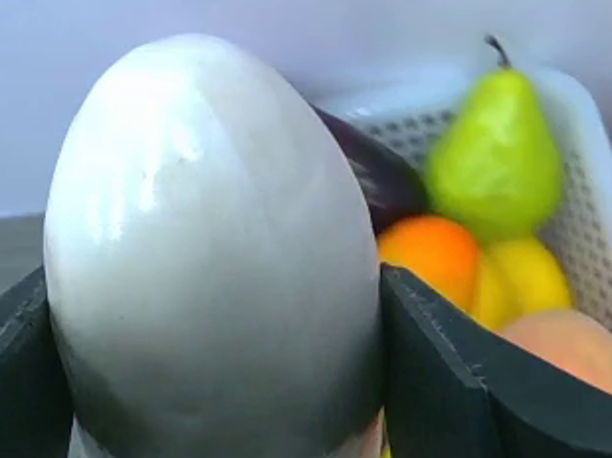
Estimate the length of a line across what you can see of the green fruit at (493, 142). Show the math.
Physical size ≈ 6.3 cm
Edge pixels: (454, 122), (563, 178)
Apparent size = √((563 − 454)² + (178 − 122)²) = 123 px
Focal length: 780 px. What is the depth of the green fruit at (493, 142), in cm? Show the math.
Distance = focal length × physical size ÷ apparent size = 780 × 6.3 ÷ 123 = 40.0 cm
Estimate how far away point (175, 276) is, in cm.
10.0
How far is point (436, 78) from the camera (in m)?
0.441
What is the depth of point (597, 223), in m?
0.381
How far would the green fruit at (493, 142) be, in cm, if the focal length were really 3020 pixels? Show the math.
Distance = focal length × physical size ÷ apparent size = 3020 × 6.3 ÷ 123 = 154.7 cm
